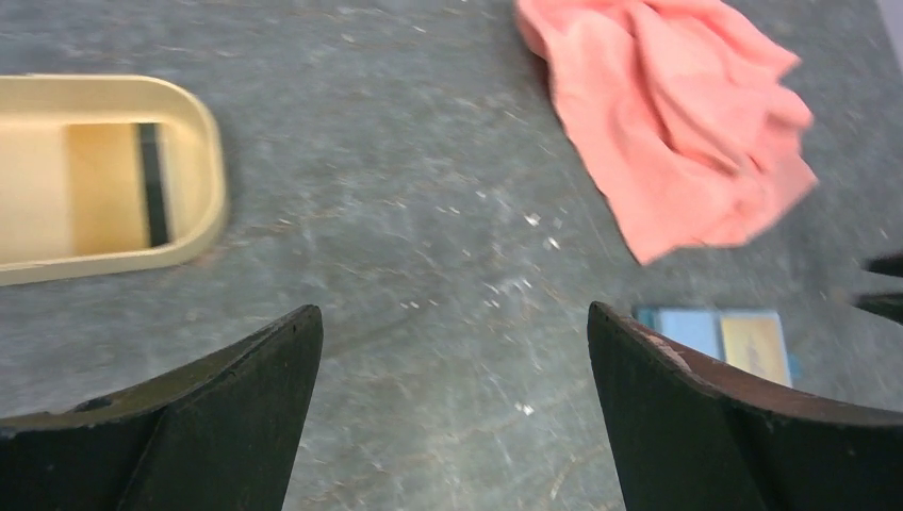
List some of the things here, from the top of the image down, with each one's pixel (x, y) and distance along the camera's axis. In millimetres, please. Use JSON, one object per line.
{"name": "pink cloth", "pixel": [678, 112], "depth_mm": 377}
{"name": "beige plastic tray", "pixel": [99, 174], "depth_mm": 267}

